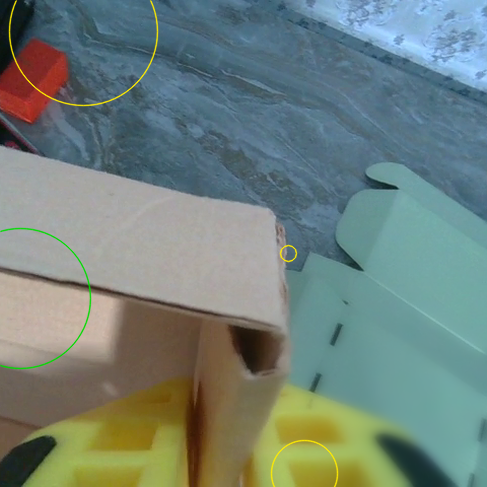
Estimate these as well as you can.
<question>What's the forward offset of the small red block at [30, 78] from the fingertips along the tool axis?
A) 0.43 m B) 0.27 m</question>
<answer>B) 0.27 m</answer>
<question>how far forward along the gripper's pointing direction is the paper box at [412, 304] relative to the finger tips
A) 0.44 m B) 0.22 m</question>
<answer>B) 0.22 m</answer>
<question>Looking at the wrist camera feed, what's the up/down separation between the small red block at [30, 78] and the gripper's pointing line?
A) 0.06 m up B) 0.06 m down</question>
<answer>A) 0.06 m up</answer>
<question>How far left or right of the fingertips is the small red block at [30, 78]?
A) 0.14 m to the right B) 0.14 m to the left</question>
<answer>B) 0.14 m to the left</answer>
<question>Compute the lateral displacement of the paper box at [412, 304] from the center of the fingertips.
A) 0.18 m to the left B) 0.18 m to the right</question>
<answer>B) 0.18 m to the right</answer>
